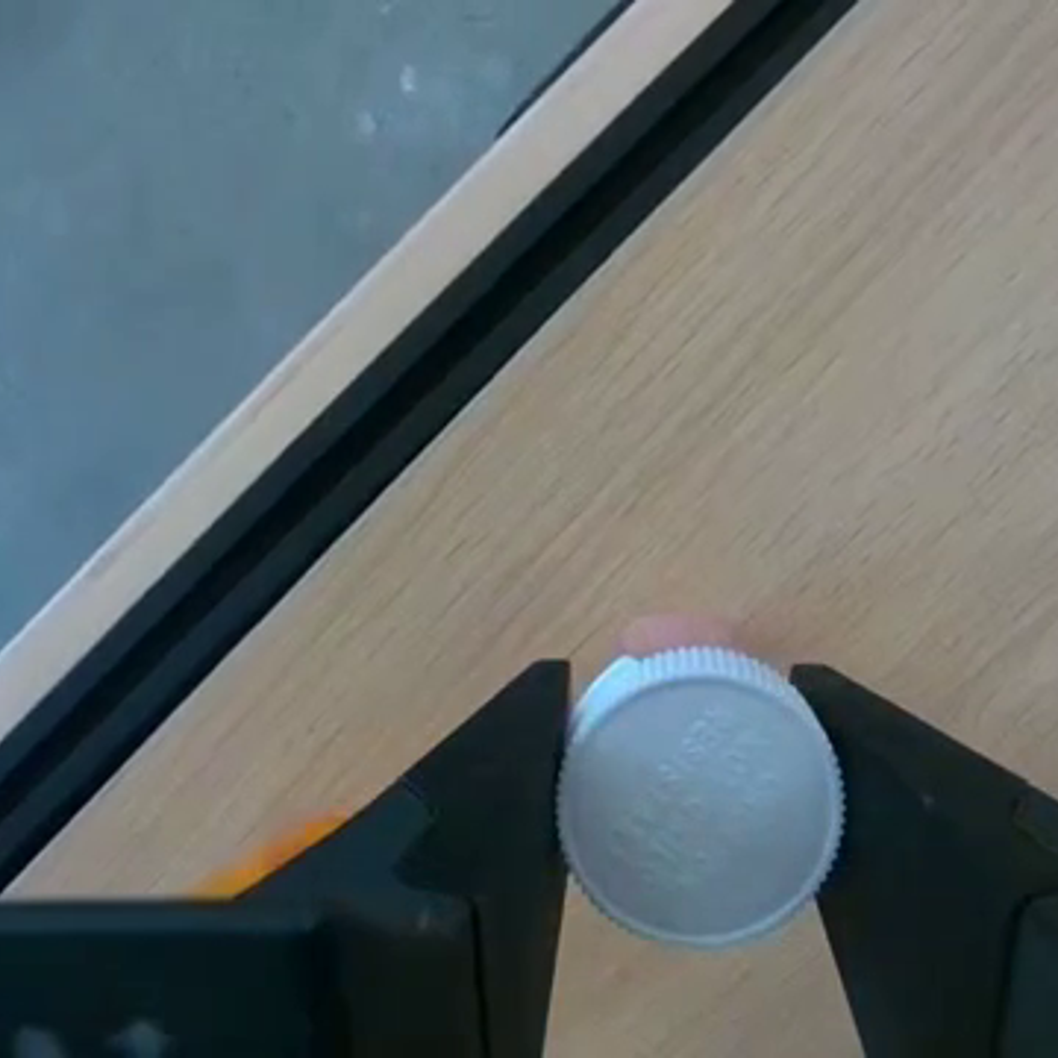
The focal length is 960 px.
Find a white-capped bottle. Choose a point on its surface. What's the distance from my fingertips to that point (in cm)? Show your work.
Where the fingertips would meet: pixel (684, 704), depth ≈ 11.0 cm
White-capped bottle: pixel (697, 800), depth ≈ 8.6 cm
Ahead = object depth − fingertip depth = 8.6 − 11.0 = -2.4 cm
Right of the fingertips ≈ -0.1 cm
Down from the fingertips ≈ 0.5 cm
Distance = √(ahead² + right² + down²) = √((-2.4)² + (-0.1)² + 0.5²) = 2.5 cm
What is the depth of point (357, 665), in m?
0.158
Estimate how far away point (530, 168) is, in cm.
18.7
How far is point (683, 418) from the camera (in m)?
0.149
